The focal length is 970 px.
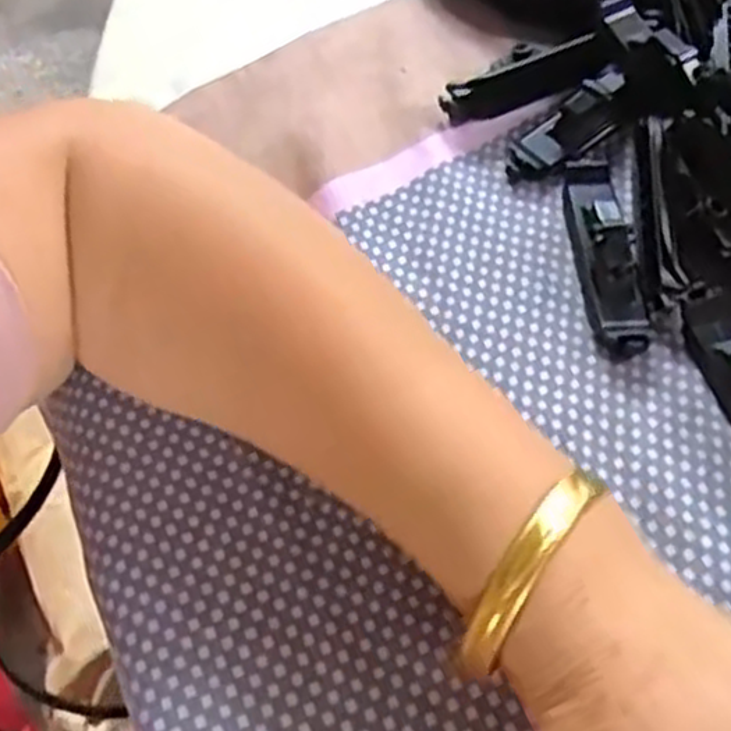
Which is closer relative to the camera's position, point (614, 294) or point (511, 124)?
point (614, 294)

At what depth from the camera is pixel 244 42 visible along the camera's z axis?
438 millimetres

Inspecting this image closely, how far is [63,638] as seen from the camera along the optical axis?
93.0 centimetres

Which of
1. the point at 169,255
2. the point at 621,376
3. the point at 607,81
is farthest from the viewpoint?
the point at 607,81

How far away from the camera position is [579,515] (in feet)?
0.786

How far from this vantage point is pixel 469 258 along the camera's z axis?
1.113ft

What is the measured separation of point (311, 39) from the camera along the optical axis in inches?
15.20

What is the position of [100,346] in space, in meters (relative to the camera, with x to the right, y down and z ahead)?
(-0.081, -0.006, 0.296)

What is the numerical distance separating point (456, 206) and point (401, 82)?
0.064 m

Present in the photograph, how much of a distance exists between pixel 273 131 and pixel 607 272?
0.133 meters

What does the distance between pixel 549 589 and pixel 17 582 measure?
97.6 cm

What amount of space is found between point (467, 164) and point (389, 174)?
3.0 cm

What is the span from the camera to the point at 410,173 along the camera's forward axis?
14.10 inches

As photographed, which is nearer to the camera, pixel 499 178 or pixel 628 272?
pixel 628 272

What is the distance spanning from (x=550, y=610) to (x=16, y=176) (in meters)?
0.187

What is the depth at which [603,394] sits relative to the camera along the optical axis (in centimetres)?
31.5

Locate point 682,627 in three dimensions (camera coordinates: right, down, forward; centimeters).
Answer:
(6.7, 5.4, 22.3)

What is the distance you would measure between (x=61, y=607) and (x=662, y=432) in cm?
75.8

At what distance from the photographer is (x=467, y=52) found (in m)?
0.391

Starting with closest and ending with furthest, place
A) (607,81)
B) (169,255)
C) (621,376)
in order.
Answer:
(169,255) < (621,376) < (607,81)

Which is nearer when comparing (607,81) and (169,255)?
(169,255)

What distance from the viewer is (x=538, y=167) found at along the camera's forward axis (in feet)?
1.163

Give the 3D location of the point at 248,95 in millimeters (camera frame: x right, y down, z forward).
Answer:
(-46, -106, 368)
